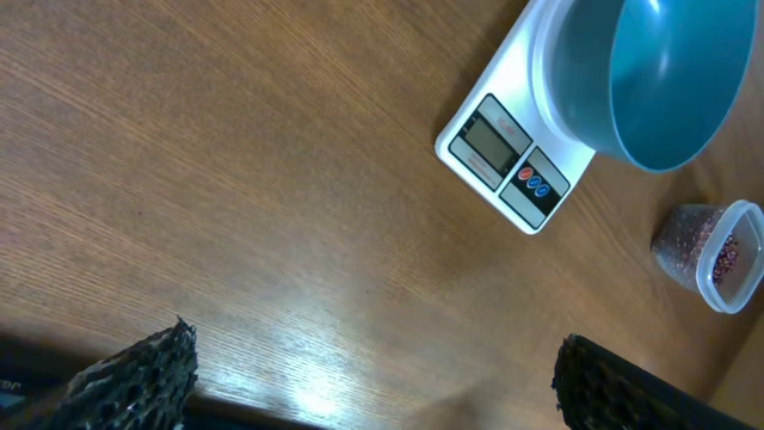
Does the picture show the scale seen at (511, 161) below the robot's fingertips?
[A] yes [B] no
[B] no
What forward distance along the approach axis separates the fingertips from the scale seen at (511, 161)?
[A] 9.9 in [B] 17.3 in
[A] 9.9 in
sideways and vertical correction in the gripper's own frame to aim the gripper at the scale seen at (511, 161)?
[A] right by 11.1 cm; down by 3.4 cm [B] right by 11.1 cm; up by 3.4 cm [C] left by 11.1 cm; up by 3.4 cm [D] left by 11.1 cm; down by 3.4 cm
[A] right by 11.1 cm; down by 3.4 cm
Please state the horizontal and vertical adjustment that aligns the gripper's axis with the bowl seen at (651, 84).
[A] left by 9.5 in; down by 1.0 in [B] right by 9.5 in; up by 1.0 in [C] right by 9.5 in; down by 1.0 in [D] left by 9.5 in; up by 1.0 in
[B] right by 9.5 in; up by 1.0 in
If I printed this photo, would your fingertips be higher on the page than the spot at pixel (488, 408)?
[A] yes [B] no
[A] yes
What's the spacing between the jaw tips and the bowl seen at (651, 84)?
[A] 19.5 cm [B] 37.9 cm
[B] 37.9 cm
